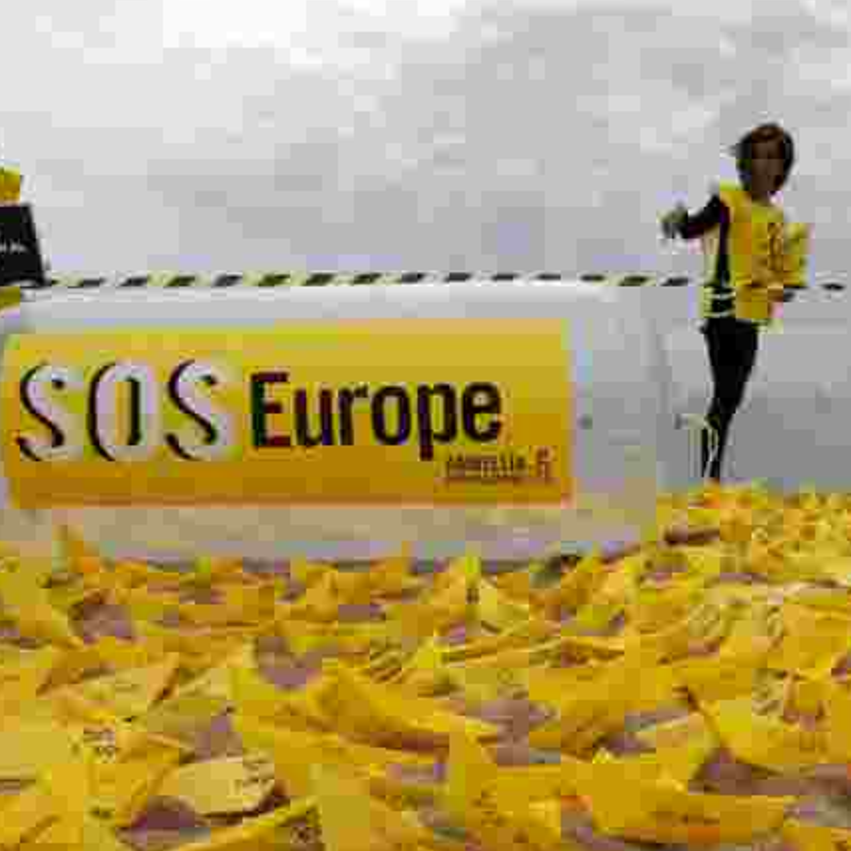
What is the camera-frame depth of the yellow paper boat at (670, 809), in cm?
117.1
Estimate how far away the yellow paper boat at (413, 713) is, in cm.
155.3
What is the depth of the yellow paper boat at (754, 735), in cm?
139.0
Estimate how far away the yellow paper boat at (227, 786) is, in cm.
133.0
